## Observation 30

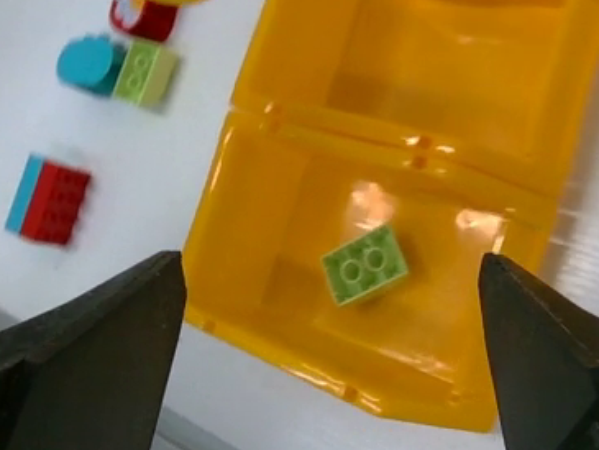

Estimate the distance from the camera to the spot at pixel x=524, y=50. Roughly 353 mm
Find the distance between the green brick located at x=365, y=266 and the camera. Roughly 366 mm
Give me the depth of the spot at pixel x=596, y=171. Roughly 326 mm
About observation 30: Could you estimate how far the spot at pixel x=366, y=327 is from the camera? Roughly 381 mm
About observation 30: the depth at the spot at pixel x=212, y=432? Roughly 432 mm
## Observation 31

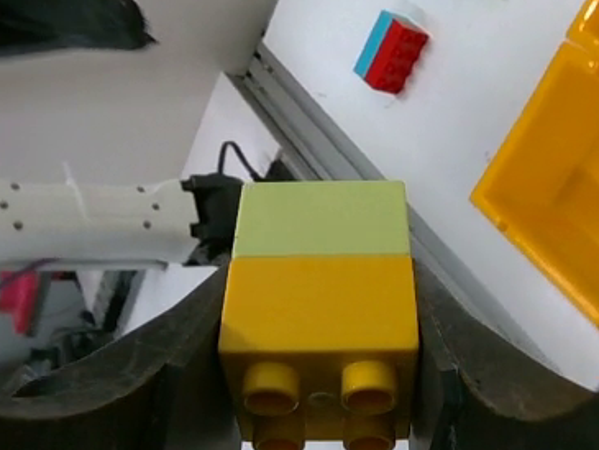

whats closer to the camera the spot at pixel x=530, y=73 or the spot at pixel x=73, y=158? The spot at pixel x=530, y=73
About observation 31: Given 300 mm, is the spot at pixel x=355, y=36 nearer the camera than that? No
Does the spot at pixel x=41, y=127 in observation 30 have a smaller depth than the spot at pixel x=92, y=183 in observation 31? Yes
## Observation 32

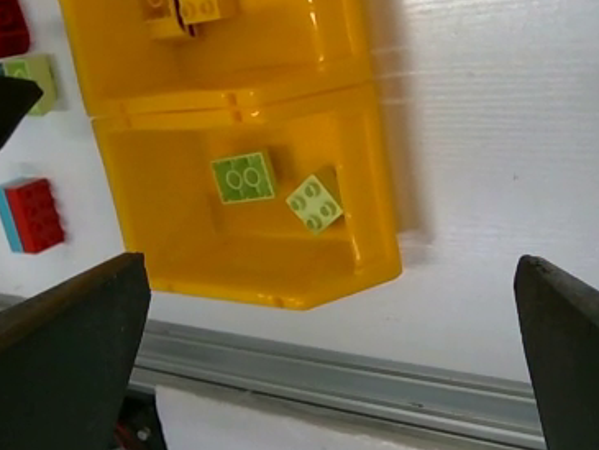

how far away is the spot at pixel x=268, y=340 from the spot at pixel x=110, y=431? Roughly 390 mm
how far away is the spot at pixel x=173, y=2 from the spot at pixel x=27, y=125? Roughly 248 mm
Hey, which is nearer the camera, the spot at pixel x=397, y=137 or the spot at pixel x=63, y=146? The spot at pixel x=397, y=137
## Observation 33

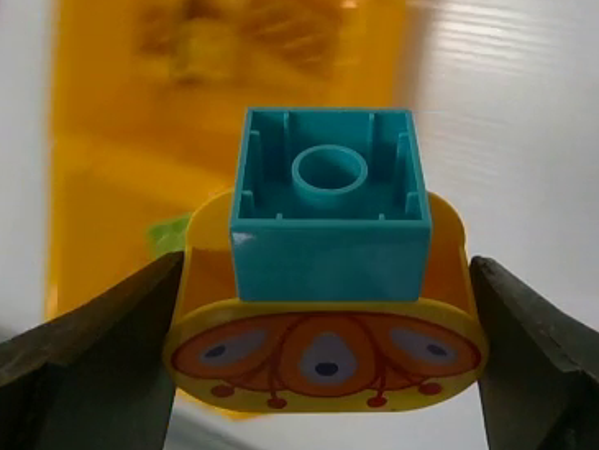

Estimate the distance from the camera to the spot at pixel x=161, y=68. Roughly 387 mm
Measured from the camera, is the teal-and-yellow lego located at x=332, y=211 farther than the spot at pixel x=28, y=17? No
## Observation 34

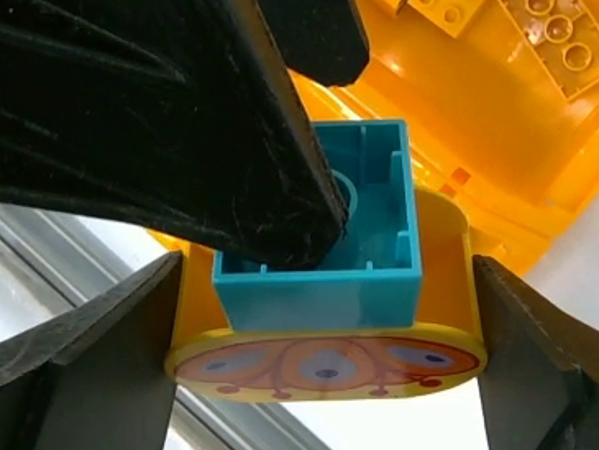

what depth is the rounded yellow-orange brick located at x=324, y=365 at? Roughly 132 mm
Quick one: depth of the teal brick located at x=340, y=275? Roughly 98 mm
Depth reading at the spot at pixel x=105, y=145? Roughly 87 mm
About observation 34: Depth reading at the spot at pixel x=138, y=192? Roughly 91 mm
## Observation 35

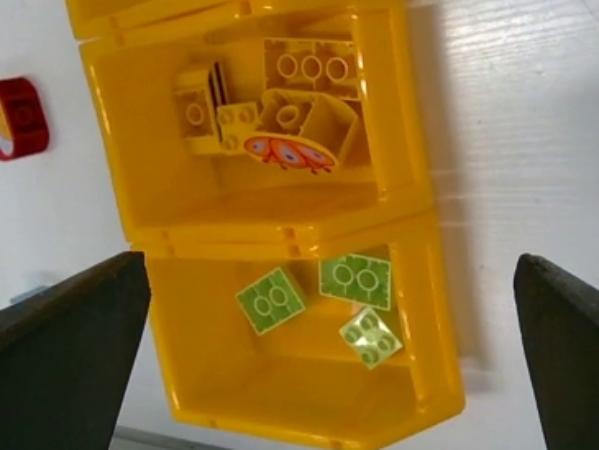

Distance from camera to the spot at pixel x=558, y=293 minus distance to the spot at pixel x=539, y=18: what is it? Roughly -186 mm
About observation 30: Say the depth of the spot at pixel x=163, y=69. Roughly 487 mm
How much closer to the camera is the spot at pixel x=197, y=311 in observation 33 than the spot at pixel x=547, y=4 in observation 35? 180 mm
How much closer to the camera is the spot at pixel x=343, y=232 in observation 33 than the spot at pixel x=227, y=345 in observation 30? 338 mm
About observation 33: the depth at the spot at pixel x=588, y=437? Roughly 71 mm
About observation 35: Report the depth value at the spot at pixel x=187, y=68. Roughly 412 mm
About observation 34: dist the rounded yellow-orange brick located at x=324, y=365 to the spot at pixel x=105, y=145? Roughly 67 mm
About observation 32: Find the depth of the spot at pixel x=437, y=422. Roughly 462 mm
